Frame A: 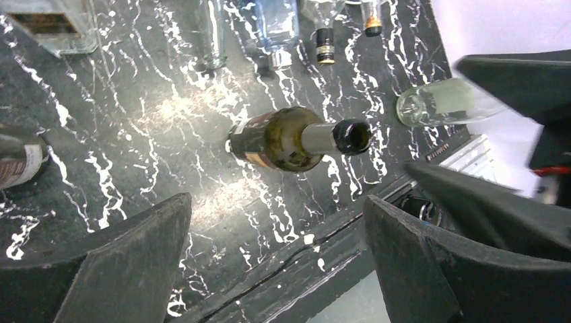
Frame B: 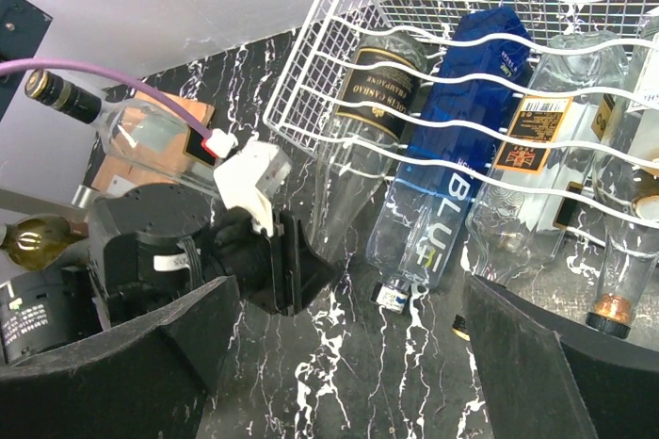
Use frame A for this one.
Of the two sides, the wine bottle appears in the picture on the left.
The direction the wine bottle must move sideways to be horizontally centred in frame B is right.
